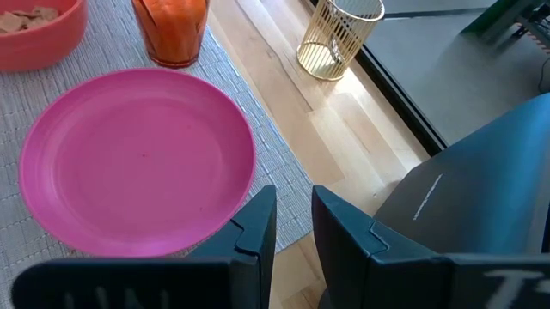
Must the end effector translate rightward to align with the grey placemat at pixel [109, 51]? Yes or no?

no

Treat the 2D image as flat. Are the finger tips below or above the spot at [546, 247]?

above

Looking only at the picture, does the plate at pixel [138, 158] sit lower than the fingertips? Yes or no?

no

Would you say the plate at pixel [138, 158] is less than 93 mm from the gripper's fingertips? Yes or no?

no

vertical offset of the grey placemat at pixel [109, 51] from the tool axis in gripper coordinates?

up by 56 mm

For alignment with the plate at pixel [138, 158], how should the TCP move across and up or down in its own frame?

left by 141 mm and down by 42 mm

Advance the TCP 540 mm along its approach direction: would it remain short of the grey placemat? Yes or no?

no

